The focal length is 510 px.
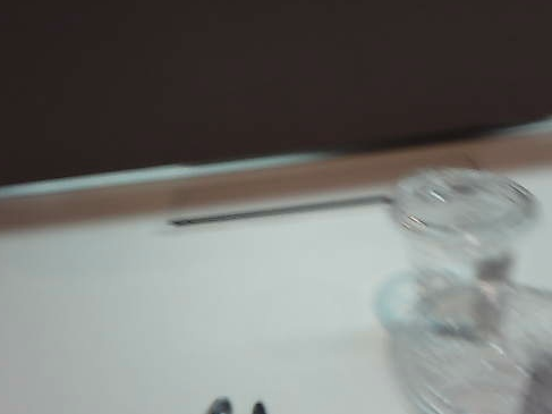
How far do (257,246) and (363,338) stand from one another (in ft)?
0.596

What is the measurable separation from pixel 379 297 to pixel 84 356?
0.259 m

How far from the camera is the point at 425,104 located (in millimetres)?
664

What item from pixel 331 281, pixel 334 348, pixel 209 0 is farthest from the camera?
pixel 209 0

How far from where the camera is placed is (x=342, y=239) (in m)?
0.539

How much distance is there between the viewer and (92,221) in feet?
2.197

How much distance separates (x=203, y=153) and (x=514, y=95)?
0.413m

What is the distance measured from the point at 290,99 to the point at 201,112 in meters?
0.118

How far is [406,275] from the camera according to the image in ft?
1.547

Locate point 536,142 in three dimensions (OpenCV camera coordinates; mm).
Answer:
(344, -85, 674)

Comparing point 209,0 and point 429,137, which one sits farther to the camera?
point 429,137

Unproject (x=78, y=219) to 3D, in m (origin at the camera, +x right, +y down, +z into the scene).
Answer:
(-0.258, 0.016, 0.682)

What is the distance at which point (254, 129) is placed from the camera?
68.5 cm

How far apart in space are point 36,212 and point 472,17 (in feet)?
2.021

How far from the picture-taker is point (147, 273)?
542mm

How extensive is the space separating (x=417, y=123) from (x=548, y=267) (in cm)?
28.6

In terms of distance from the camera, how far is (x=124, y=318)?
1.578ft

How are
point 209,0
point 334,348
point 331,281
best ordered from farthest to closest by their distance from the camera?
1. point 209,0
2. point 331,281
3. point 334,348

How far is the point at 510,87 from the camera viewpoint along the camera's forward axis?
650 millimetres

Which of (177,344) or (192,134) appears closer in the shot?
(177,344)

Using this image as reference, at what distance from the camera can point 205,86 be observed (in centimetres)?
65.4

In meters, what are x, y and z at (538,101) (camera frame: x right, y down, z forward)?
(0.339, -0.136, 0.660)

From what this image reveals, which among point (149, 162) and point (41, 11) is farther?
point (149, 162)
